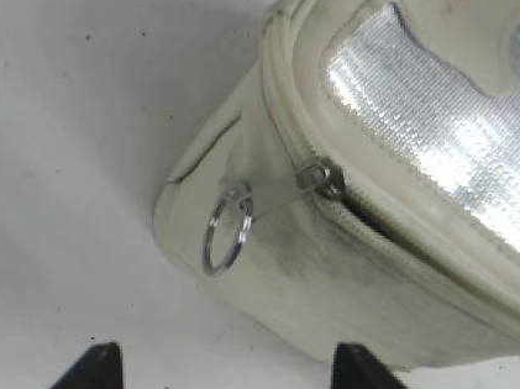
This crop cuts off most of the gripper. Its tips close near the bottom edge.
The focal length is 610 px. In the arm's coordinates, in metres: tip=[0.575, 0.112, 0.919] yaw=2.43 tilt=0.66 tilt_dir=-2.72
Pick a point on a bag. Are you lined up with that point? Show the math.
Bag: pixel (402, 175)
Going straight down, the gripper lands at: (107, 371)
Offset right in the picture ≈ 0.062 m
Offset up in the picture ≈ 0.057 m
Picture right, in the arm's axes = (cos(yaw), sin(yaw)) = (cos(2.43), sin(2.43)) = (-0.757, 0.653)
Picture up, in the arm's axes = (-sin(yaw), cos(yaw)) = (-0.653, -0.757)
Move = offset right × picture right + offset up × picture up = 0.062 × (-0.757, 0.653) + 0.057 × (-0.653, -0.757) = (-0.084, -0.003) m
Target = tip + move = (0.575, 0.112) + (-0.084, -0.003) = (0.491, 0.109) m
Length of the move = √((-0.084)² + (-0.003)²) = 0.084 m
Lined up (within 0.02 m)? 0.084 ≥ 0.02, so no
